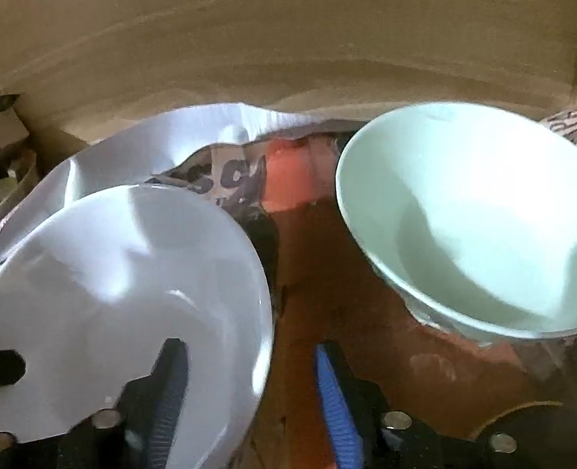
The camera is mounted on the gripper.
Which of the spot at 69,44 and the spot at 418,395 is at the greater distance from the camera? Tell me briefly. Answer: The spot at 69,44, I'd say.
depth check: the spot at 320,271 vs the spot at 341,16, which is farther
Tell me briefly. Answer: The spot at 341,16, I'd say.
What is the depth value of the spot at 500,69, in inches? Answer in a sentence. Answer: It's about 9.0 in away.
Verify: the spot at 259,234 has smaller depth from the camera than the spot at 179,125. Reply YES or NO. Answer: YES.
